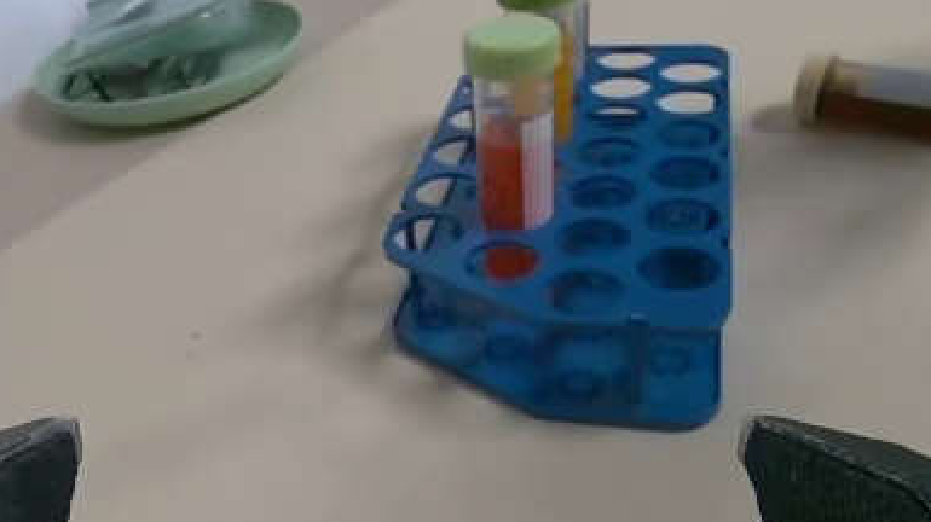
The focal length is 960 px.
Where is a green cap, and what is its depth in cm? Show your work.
Pixel: (506, 49)
Opposite edges: (465, 48), (559, 48)
Size in pixels = 559 - 465 = 94 px
Real size ~ 3.3 cm
Depth = focal length * real size / size in pixels = 960 * 3.3 / 94 = 33.7 cm
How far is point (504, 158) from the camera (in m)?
0.35
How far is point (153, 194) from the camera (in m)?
0.55
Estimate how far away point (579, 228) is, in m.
0.37
